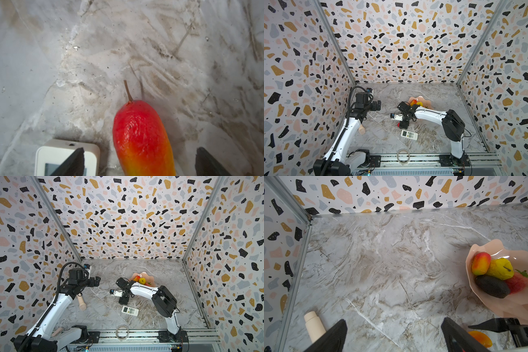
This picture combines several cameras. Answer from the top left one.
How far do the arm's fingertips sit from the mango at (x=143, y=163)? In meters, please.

0.008

